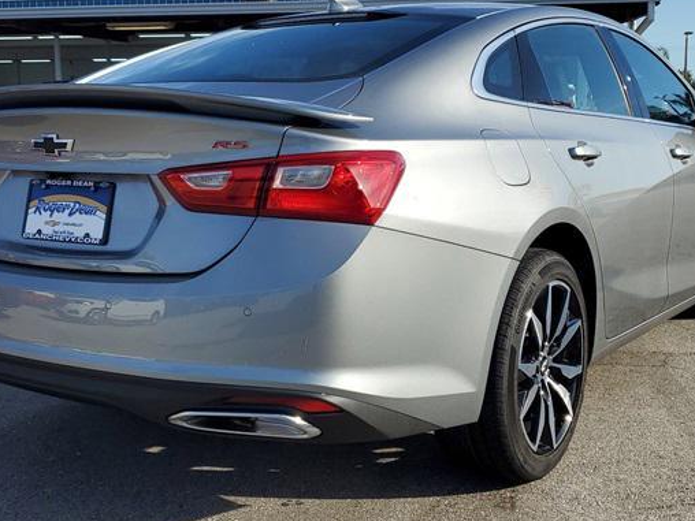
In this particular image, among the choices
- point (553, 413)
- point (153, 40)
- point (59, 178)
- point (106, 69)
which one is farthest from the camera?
point (153, 40)

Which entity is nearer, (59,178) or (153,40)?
(59,178)

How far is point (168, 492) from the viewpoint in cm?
306

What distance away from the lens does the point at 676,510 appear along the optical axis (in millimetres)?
2911

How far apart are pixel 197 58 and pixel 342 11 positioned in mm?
771

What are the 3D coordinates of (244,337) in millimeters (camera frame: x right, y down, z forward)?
(-280, 208, 2335)

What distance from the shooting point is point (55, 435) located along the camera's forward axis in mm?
3615

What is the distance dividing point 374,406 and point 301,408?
0.70 feet

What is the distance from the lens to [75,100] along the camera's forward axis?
8.51 feet

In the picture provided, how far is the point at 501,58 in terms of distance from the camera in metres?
3.20

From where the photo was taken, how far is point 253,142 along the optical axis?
2.39 metres

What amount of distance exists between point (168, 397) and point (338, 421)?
480 mm

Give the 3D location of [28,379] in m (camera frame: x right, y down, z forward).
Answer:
(-0.98, 0.36, 2.61)

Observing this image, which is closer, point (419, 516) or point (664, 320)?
point (419, 516)

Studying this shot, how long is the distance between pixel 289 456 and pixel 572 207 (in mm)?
1442

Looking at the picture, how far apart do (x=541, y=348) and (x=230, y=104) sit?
56.5 inches

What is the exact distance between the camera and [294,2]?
70.1ft

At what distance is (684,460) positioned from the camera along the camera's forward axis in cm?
334

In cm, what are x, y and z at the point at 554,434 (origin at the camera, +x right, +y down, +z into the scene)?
(76, 64, 319)

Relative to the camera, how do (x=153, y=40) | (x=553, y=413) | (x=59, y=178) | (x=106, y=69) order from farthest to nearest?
(x=153, y=40) > (x=106, y=69) > (x=553, y=413) > (x=59, y=178)

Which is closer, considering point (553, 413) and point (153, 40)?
point (553, 413)

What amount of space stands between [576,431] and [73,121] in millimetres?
2372

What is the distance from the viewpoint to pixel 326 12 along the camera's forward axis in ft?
12.9
